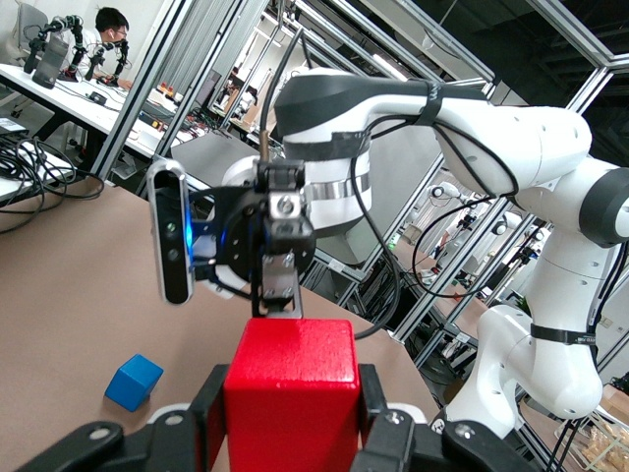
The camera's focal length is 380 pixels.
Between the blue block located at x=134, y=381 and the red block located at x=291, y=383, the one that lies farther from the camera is the blue block.
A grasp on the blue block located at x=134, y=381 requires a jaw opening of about 53 millimeters.
